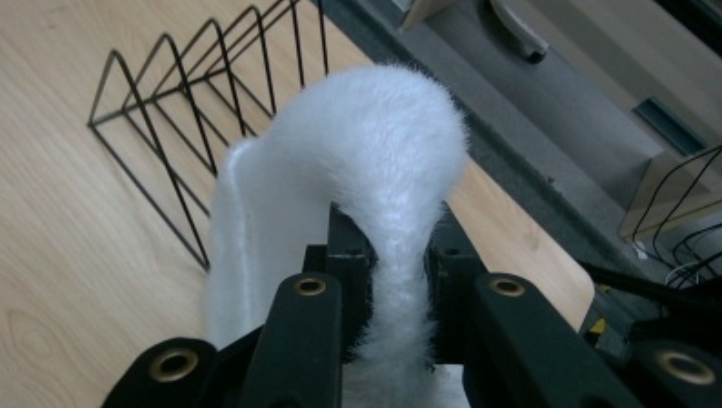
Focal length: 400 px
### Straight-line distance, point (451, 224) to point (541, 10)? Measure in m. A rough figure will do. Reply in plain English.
Around 1.4 m, point to point.

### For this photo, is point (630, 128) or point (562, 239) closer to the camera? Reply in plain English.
That's point (562, 239).

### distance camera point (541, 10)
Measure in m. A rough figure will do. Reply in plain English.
Close to 1.2 m.

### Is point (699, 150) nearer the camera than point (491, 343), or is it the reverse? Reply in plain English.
Point (491, 343) is the nearer one.

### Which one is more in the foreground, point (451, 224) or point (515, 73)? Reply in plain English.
Closer: point (451, 224)

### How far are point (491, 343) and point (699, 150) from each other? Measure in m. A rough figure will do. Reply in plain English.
~1.5 m

